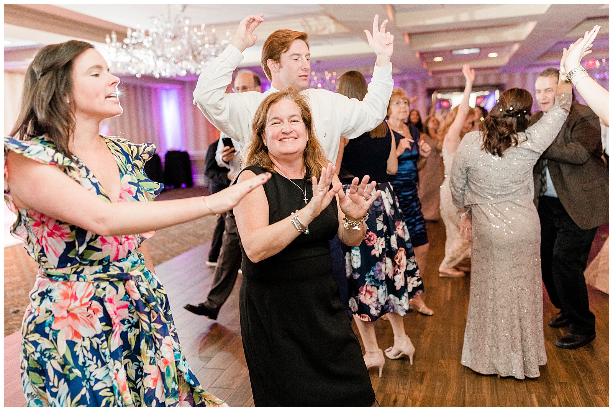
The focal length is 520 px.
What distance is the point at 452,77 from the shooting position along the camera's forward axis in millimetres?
15227

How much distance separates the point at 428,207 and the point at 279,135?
5985 mm

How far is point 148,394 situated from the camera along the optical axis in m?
1.38

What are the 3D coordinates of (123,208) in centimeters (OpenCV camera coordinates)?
(-42, 1, 117)

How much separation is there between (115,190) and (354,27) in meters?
6.30

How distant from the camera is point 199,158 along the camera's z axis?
15430 mm

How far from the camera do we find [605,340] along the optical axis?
315cm

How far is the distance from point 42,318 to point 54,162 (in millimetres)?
403

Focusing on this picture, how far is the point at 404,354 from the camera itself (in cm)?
298

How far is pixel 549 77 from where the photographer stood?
3016mm

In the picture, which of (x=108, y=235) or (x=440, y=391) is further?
(x=440, y=391)

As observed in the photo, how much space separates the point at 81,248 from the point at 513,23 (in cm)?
727

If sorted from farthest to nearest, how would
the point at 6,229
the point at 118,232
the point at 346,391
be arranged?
1. the point at 6,229
2. the point at 346,391
3. the point at 118,232

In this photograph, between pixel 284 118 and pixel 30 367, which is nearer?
pixel 30 367

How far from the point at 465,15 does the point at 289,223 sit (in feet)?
20.5

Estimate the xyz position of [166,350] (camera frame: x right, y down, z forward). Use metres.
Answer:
(-0.38, 0.40, 1.41)

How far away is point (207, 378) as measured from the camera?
2.88m

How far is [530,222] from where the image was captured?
265 centimetres

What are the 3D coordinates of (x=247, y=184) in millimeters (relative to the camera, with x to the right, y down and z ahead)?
(-134, -48, 1170)

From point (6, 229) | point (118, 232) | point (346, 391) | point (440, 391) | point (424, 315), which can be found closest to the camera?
point (118, 232)

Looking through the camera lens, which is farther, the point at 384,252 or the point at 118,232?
the point at 384,252

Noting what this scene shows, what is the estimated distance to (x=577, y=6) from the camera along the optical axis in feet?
19.0

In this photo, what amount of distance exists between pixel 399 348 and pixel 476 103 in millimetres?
13280
